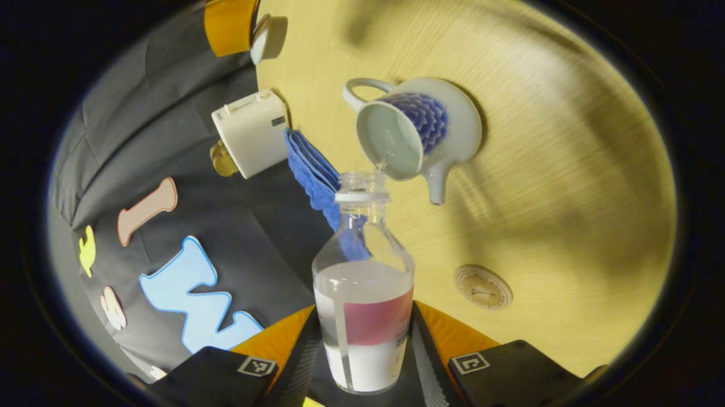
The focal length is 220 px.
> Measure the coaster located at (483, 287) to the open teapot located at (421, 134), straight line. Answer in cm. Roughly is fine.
25 cm.
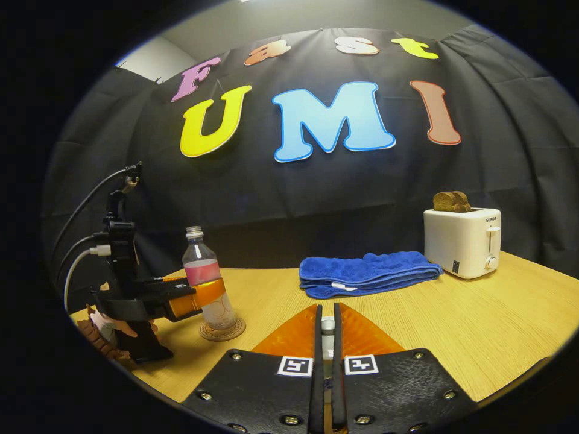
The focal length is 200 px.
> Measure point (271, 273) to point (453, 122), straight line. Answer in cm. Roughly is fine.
95 cm.
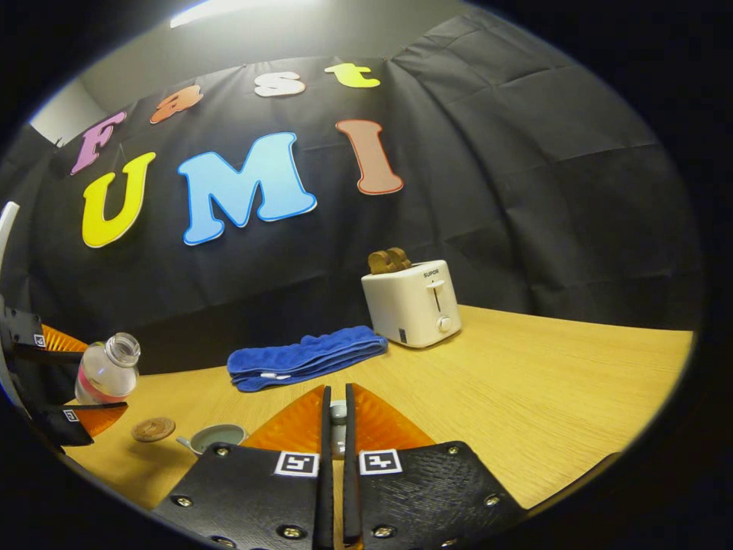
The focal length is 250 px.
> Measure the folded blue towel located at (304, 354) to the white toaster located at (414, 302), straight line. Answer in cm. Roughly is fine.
26 cm.
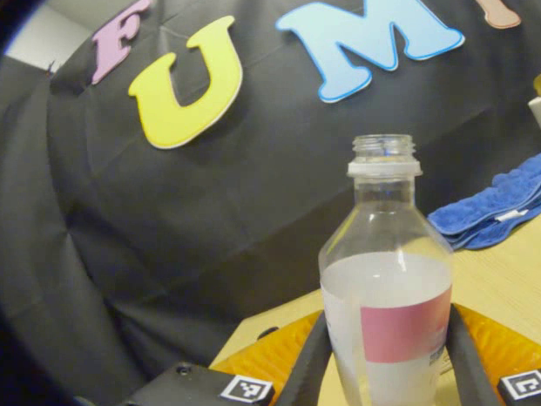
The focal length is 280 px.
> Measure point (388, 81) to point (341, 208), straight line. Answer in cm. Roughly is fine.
33 cm.
